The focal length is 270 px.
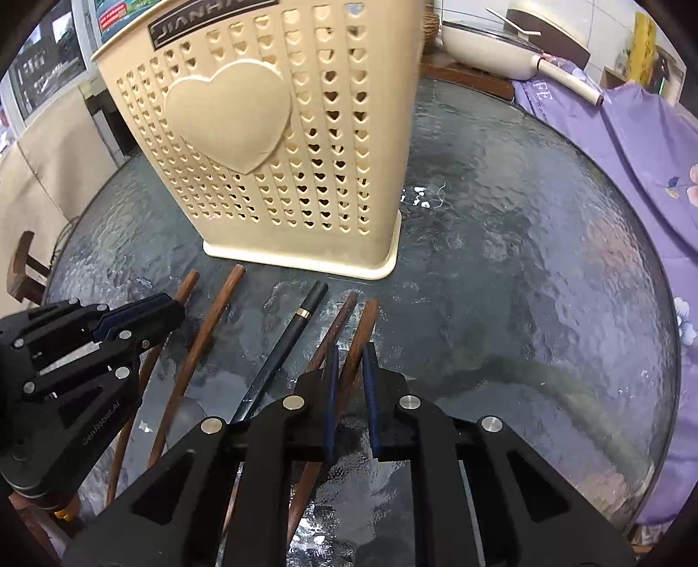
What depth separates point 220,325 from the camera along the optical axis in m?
0.145

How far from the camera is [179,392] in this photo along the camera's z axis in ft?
0.388

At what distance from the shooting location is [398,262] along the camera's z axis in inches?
6.37

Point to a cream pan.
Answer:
[488, 39]

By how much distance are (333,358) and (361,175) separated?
0.075 meters

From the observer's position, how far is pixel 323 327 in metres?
0.142

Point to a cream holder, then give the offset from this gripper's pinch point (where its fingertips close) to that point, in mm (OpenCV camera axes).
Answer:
(271,130), offset (-29, -90, -47)

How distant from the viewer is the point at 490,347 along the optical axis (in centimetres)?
13.1

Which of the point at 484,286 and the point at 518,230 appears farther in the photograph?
the point at 518,230

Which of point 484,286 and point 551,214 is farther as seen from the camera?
point 551,214

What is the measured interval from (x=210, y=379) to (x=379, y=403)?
0.099 metres

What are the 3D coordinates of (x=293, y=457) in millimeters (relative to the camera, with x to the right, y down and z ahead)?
(-16, 50, 64)

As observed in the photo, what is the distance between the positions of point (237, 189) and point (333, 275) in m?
0.073

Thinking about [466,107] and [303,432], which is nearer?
[303,432]

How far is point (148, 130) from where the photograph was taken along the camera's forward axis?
0.083m

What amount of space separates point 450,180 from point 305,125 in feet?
0.542

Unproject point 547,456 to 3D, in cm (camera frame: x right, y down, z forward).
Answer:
(11.0, 9.7, 9.3)

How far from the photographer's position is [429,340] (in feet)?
0.445

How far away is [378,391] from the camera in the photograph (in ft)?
0.282
